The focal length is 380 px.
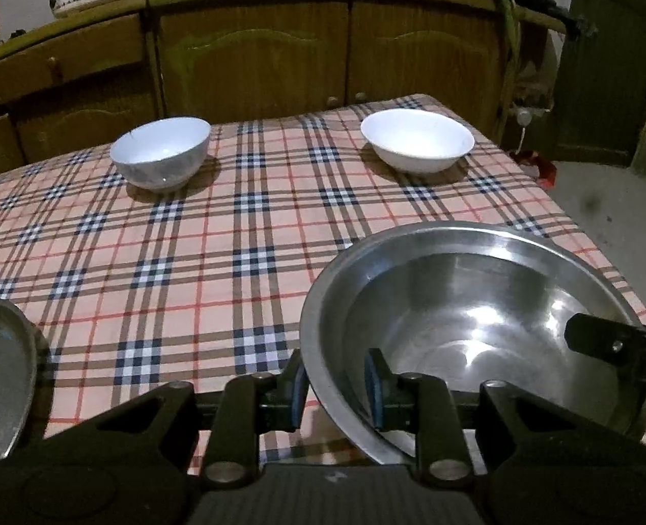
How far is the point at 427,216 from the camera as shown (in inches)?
16.53

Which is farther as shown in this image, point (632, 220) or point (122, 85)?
point (632, 220)

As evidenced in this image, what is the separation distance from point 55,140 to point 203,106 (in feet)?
1.222

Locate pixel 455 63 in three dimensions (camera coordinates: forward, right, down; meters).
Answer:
(0.713, 0.285, -0.438)

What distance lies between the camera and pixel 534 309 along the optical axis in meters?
0.200

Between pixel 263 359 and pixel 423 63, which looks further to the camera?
pixel 423 63

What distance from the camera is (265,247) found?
1.228 feet

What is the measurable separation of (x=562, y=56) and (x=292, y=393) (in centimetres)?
178.4

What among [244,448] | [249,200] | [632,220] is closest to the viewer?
[244,448]

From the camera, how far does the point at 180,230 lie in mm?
392

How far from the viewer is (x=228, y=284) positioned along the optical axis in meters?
0.334

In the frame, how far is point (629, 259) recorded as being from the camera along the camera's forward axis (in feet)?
3.581

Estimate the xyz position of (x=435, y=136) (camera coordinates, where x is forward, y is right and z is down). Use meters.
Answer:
(0.513, 0.161, -0.183)

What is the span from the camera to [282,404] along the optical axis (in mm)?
102

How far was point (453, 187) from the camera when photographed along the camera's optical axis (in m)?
0.465

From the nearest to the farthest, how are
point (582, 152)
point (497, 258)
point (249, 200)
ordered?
point (497, 258) → point (249, 200) → point (582, 152)

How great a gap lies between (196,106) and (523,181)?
2.065ft

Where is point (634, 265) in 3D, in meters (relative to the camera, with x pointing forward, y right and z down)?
(1.067, 1.156, 0.003)

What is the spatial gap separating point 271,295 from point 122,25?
635 mm

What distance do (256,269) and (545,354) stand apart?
0.832 feet

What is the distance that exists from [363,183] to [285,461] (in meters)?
0.347

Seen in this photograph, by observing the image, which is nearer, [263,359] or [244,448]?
[244,448]

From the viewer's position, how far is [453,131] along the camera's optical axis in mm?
499
